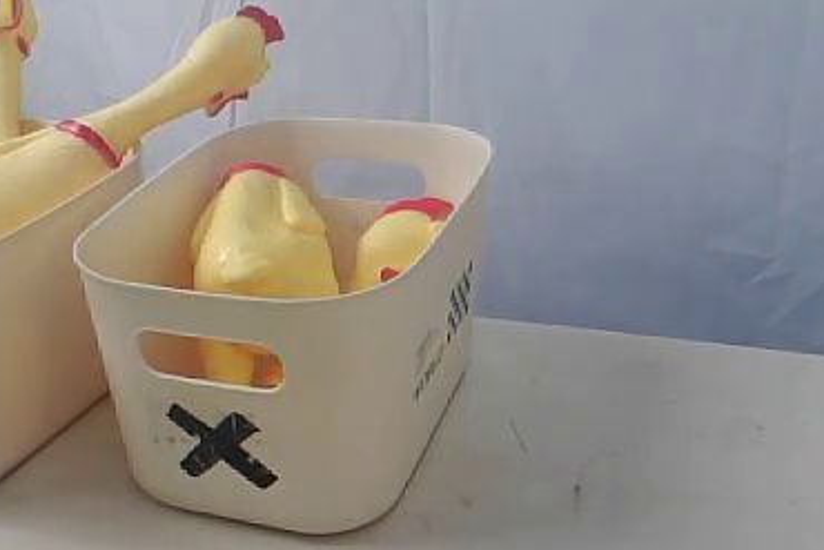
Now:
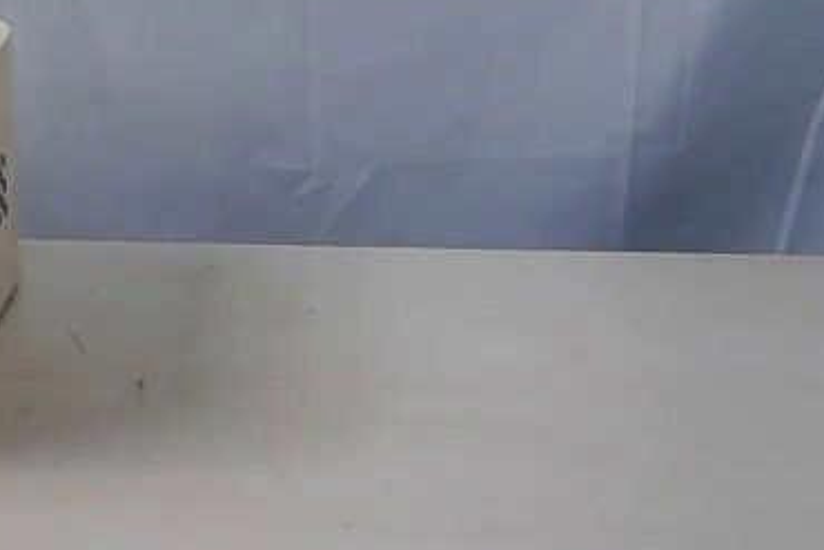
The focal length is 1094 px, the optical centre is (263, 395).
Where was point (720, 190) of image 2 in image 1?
out of view
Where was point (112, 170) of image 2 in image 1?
[561, 244]
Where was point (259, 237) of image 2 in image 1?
[706, 318]
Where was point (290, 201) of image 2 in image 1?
[745, 286]
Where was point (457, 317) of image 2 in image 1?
out of view
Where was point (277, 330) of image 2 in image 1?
[719, 446]
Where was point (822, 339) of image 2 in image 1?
out of view
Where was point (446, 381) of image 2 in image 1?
out of view
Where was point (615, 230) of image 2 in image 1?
out of view
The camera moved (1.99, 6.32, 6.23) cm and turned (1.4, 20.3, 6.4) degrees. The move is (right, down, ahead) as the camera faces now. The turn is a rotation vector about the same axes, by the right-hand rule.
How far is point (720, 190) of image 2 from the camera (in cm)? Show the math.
Same point in image 1: out of view, so can't triangulate
Depth by eye ≈ 77.9 cm
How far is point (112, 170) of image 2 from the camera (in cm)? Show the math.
Same point in image 1: (561, 244)
Lens distortion: small
With the camera's turn undone = (561, 244) rotated by (-1.4, -20.3, -6.4) degrees = (150, 266)
Parallax in y = 266 − 170 = 96 px
Pixels from centre = 266 − 395 = -129 px
Depth = (focal length × move down − pixels from centre × move ahead) ÷ parallax = (1094 × 6.32 − (-129) × 6.23) ÷ 96 = (6914.08 − (-803.67)) ÷ 96 = 7717.75 ÷ 96 = 80.4 cm
